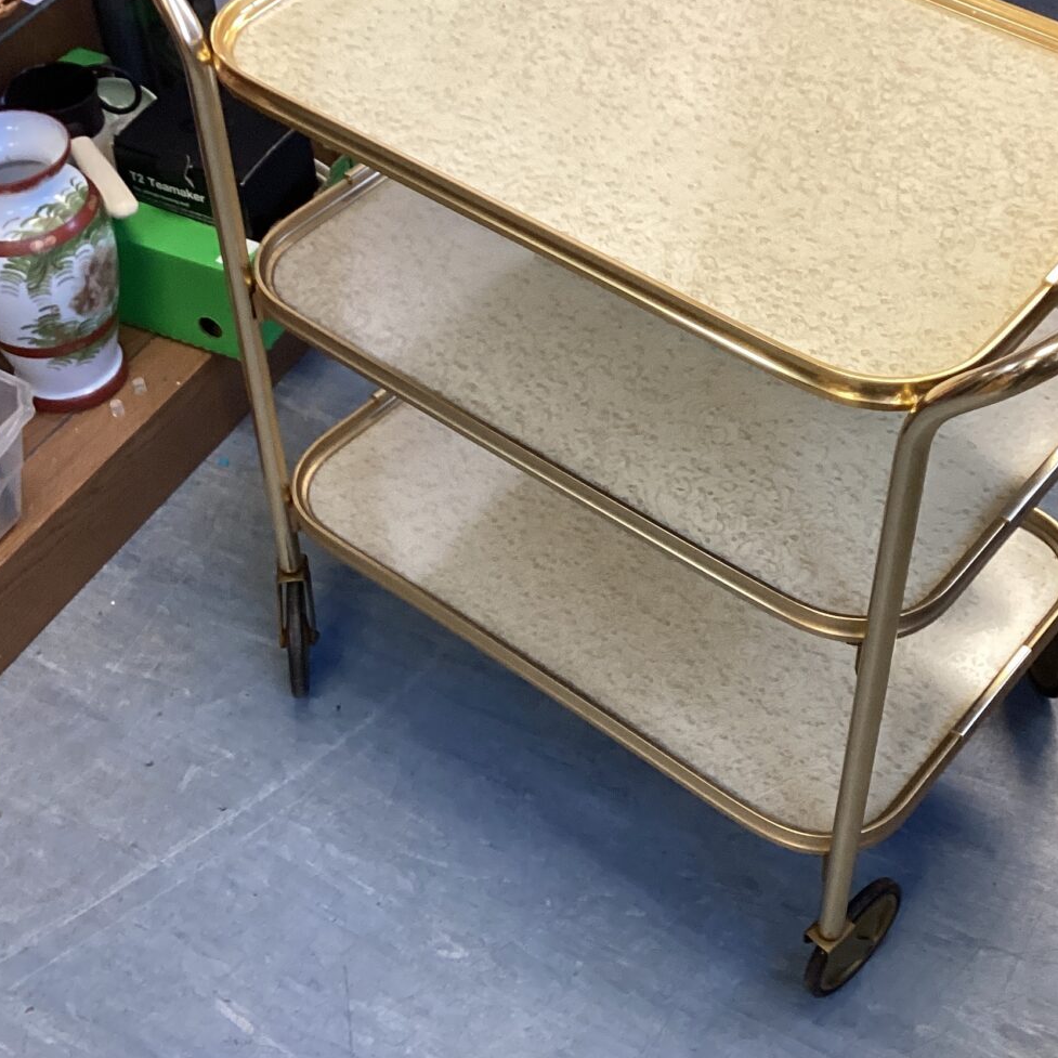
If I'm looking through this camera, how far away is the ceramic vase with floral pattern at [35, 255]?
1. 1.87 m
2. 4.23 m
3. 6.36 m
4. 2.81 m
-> 1
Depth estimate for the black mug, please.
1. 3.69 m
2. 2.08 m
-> 2
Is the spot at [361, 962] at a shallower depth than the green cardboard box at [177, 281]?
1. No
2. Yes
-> 2
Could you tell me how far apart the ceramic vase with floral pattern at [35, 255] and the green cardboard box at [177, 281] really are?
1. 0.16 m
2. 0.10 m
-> 1
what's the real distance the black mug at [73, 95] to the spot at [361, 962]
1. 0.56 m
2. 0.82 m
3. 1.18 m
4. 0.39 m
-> 2
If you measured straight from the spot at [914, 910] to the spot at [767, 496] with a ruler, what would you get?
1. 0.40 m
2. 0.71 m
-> 1
